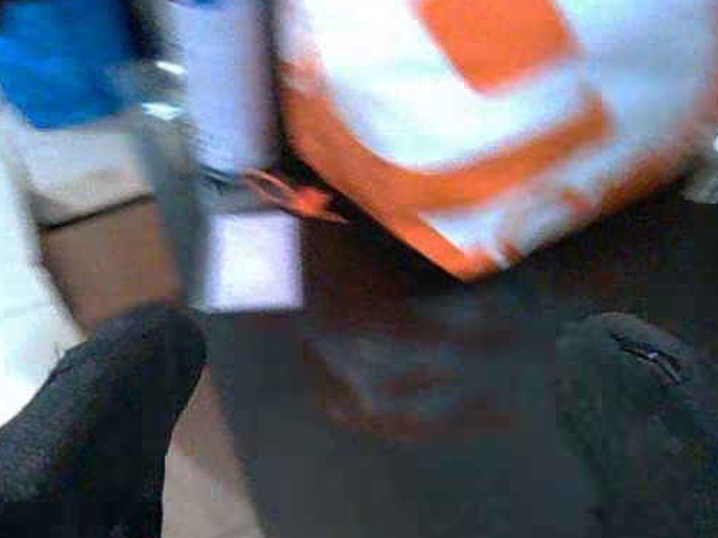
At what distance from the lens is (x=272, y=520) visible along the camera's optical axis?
0.27m

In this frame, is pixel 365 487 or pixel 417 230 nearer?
pixel 365 487

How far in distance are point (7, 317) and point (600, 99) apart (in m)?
0.99

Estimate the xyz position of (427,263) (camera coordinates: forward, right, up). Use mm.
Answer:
(366, 42, 3)

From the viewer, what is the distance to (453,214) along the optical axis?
325 mm

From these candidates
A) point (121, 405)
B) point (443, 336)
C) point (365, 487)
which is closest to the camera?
point (121, 405)

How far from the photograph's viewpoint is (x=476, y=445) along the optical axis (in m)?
0.29

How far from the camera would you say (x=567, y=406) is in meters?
0.10

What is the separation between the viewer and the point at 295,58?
332 mm

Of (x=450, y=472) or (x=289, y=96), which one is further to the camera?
(x=289, y=96)

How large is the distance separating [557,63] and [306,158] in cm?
17.3

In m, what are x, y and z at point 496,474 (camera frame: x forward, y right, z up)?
(0.279, 0.065, -0.099)

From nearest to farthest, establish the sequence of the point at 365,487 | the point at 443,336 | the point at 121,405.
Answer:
the point at 121,405 → the point at 365,487 → the point at 443,336

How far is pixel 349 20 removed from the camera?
10.73 inches

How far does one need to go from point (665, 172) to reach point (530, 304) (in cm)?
12.3

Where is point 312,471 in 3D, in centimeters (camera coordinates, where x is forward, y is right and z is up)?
(28.0, -2.3, -9.9)

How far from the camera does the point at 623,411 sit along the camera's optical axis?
0.08m

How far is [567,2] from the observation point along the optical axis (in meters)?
0.26

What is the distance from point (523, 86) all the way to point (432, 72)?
1.68 inches

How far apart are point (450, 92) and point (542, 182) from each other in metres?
0.08

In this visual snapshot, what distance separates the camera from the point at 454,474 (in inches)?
10.98

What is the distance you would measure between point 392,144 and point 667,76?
0.14m

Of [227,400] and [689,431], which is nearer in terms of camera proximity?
[689,431]
